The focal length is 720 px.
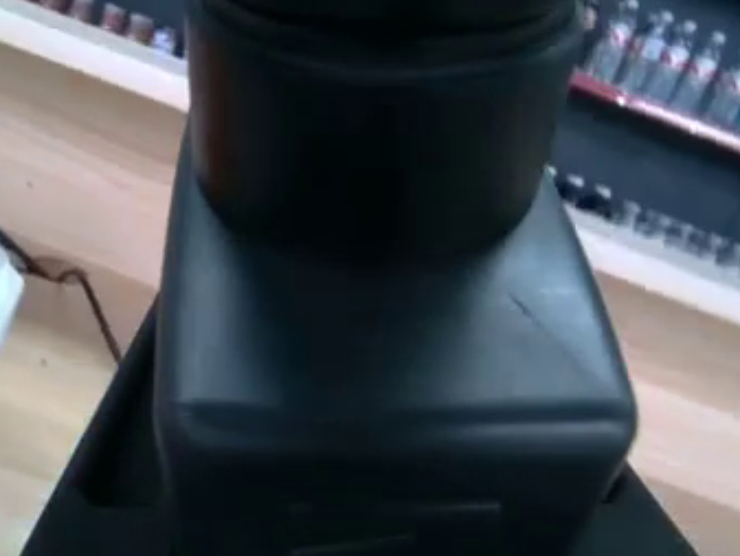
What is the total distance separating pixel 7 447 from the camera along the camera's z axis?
314 mm

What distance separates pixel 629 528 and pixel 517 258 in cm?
3.6

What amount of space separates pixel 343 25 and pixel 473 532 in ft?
0.144

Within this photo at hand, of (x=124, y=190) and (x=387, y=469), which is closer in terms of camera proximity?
(x=387, y=469)

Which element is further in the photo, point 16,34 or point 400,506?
point 16,34

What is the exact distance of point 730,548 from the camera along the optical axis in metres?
0.541

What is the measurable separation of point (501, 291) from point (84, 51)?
0.419 metres

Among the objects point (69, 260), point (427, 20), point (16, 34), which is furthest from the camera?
point (69, 260)

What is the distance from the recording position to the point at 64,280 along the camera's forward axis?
0.496 m

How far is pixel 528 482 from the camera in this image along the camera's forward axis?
61mm

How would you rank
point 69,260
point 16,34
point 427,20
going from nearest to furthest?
point 427,20 < point 16,34 < point 69,260

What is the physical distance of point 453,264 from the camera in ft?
0.223

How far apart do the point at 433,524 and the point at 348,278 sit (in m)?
0.023

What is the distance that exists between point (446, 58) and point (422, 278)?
0.019m

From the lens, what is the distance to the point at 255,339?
0.197 feet

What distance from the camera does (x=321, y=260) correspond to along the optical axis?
0.066 meters

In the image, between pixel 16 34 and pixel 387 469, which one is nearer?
pixel 387 469

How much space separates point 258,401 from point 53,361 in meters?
0.385

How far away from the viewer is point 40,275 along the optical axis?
1.592 feet

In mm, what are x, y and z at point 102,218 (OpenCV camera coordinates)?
(-205, -45, 532)

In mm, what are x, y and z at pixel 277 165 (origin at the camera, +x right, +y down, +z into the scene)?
(-8, -9, 62)

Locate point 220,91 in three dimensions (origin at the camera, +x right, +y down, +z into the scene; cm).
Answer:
(-1.3, -1.6, 6.1)

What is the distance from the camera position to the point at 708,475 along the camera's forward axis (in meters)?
0.583
